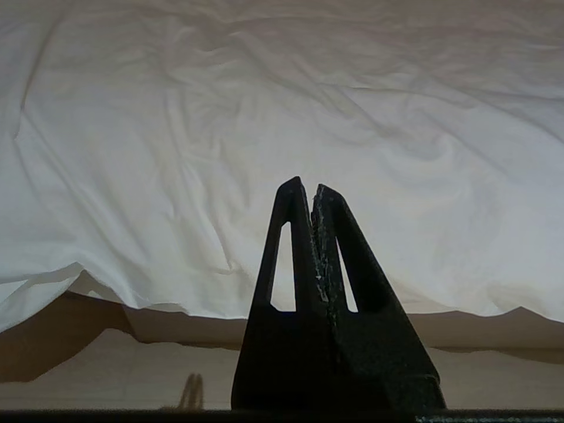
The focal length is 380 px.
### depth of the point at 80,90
About 45.6 cm

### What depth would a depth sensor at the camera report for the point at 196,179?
About 43.4 cm

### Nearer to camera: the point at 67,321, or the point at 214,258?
The point at 214,258

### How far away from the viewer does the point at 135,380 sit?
About 77.0 cm

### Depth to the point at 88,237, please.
About 45.1 cm

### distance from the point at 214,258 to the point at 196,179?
About 9.6 cm

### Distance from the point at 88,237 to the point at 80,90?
About 17.7 cm

